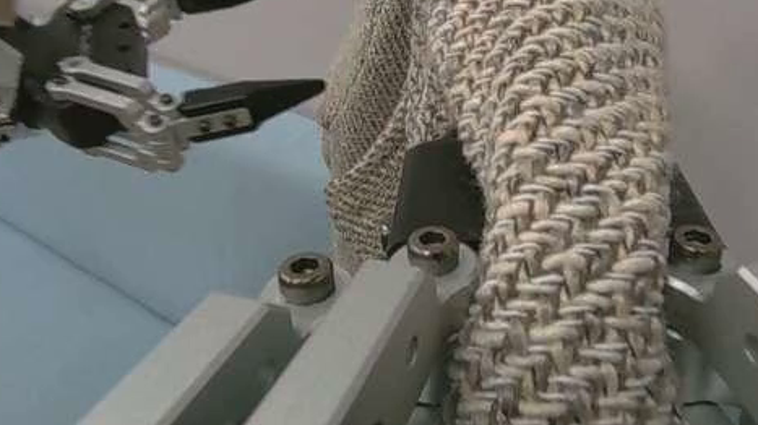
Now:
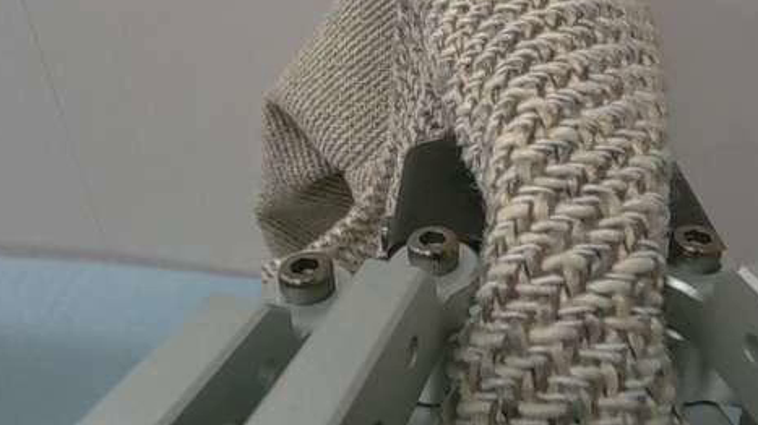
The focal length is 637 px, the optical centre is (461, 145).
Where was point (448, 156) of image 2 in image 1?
moved
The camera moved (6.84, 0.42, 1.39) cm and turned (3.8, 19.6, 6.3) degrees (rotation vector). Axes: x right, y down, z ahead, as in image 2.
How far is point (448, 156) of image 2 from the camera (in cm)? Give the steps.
In image 1: it moved, so can't triangulate
Depth ≈ 15.6 cm
